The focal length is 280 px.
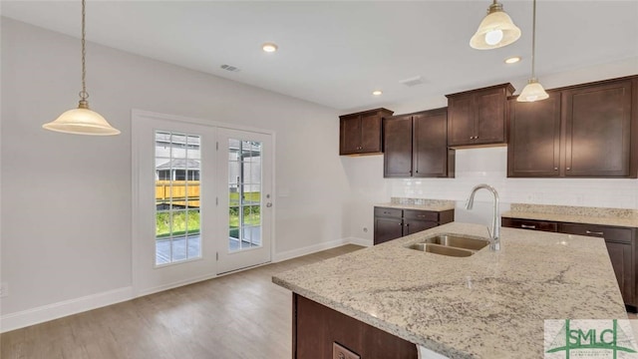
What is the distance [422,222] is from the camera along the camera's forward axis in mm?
4289

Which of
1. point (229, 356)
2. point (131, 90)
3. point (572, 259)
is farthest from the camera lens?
point (131, 90)

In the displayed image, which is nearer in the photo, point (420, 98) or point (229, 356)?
point (229, 356)

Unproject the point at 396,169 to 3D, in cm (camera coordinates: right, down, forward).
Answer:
(134, -18, 488)

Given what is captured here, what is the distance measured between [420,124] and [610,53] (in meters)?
2.19

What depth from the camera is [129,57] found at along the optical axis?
312 cm

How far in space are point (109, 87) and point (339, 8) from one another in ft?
8.25

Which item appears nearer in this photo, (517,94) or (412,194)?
(517,94)

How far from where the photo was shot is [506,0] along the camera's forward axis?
2.18 metres

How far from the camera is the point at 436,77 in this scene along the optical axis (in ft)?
12.5

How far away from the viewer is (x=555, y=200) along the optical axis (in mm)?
3631

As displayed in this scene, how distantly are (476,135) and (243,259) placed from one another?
3.75 m

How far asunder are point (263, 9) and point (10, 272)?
3.18m

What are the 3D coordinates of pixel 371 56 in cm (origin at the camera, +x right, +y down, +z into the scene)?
(59, -139, 319)

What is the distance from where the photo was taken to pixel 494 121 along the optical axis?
3.73 meters

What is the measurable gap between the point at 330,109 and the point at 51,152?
4094 mm

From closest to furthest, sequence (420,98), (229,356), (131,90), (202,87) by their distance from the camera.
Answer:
(229,356) → (131,90) → (202,87) → (420,98)

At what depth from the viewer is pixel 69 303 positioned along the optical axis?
2.76 m

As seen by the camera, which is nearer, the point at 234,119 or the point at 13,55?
the point at 13,55

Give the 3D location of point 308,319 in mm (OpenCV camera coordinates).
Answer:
(-46, 618, 1243)

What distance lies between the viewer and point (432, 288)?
1.13 m

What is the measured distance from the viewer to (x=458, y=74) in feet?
12.2

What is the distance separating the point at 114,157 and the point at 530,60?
15.6ft
